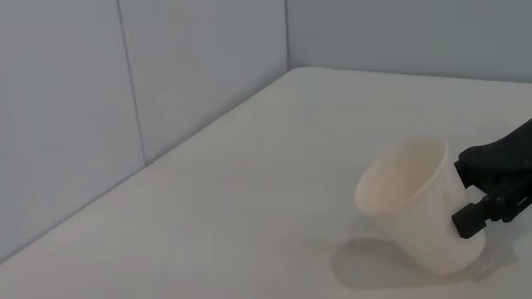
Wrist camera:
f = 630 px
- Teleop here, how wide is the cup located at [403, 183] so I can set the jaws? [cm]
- 6 cm, roughly.
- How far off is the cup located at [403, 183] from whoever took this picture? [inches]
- It's 18 in away.
